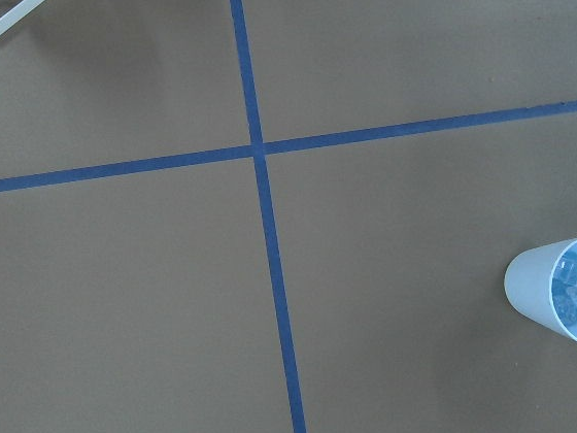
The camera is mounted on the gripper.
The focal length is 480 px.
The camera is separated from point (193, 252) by 0.389 meters.
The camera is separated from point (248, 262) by 0.390 meters.
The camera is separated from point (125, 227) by 0.387 meters.
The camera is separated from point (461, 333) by 0.395 meters.
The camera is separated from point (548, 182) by 0.407 meters.
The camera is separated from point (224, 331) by 0.386 meters.
